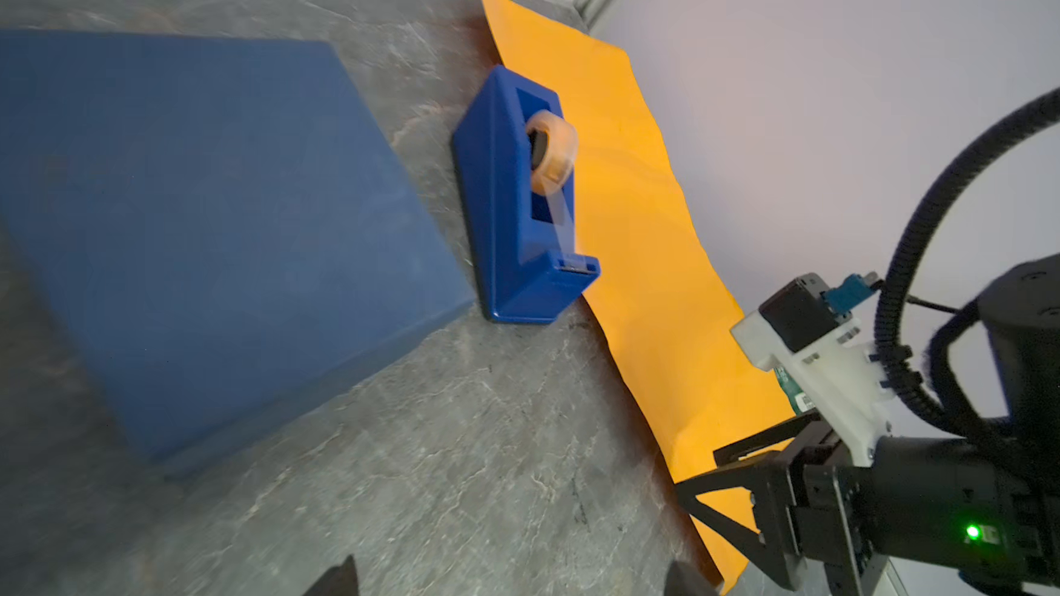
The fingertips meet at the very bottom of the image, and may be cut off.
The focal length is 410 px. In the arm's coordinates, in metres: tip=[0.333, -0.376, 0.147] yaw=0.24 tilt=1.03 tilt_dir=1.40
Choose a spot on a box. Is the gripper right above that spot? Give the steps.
Box: pixel (195, 208)
Going straight down, the gripper lands at: (343, 582)
Error right in the picture ≈ -0.085 m
Error up in the picture ≈ 0.108 m
Picture right, in the arm's axes = (cos(yaw), sin(yaw)) = (cos(0.24), sin(0.24)) = (0.971, 0.238)
Picture up, in the arm's axes = (-sin(yaw), cos(yaw)) = (-0.238, 0.971)
Move = error right · picture right + error up · picture up = -0.085 · (0.971, 0.238) + 0.108 · (-0.238, 0.971) = (-0.108, 0.085) m
New position = tip + move = (0.333, -0.376) + (-0.108, 0.085) = (0.225, -0.291) m
Distance to move = √((-0.108)² + 0.085²) = 0.137 m
Lined up (within 0.02 m)? 0.137 ≥ 0.02, so no
